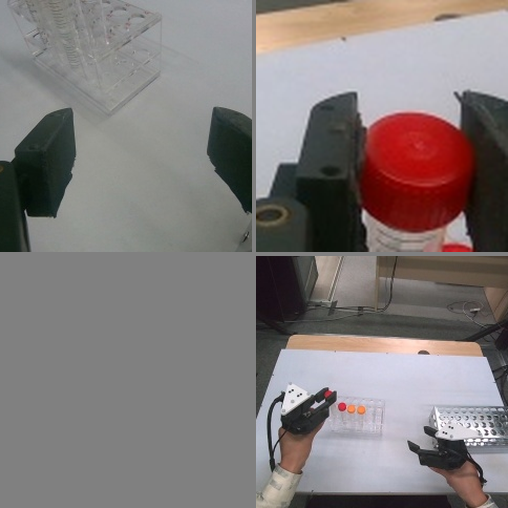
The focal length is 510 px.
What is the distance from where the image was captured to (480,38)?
50.4 cm

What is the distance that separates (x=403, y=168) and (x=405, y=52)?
0.377 metres

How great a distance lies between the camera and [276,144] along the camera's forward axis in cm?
35.0

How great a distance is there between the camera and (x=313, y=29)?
1.687ft

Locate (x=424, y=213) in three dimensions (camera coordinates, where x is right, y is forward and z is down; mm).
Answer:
(8, 96, 16)

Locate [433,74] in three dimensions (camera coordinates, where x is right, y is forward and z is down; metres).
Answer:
(0.044, 0.446, -0.045)

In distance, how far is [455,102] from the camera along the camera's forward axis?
1.371ft

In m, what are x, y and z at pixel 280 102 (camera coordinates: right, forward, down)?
(-0.078, 0.387, -0.018)

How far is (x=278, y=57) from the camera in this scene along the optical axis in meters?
0.434

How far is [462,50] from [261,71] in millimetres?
188

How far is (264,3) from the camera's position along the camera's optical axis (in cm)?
190.5

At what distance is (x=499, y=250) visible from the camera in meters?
0.086

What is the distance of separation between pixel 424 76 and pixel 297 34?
0.145 metres

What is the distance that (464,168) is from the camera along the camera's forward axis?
9.8 cm

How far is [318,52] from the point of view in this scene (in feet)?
1.464
